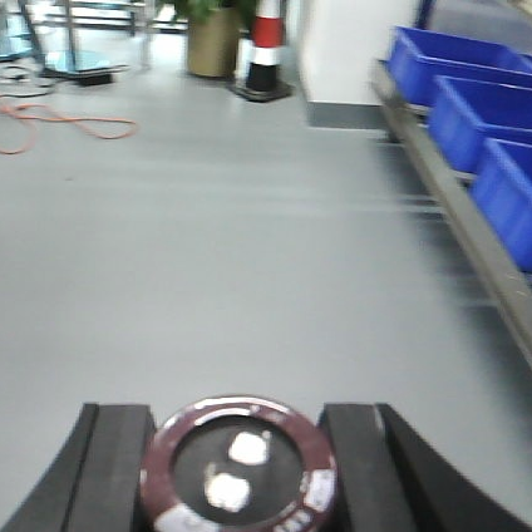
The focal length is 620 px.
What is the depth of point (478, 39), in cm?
257.6
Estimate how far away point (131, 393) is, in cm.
147.8
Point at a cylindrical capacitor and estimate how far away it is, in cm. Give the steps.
Location: (240, 471)
Edges: (142, 499), (333, 499)
Size in the image = 333 - 142 = 191 px
True size: about 3.2 cm
Distance from the camera = focal length * true size / size in the image = 620 * 3.2 / 191 = 10.4 cm
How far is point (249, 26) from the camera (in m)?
3.076
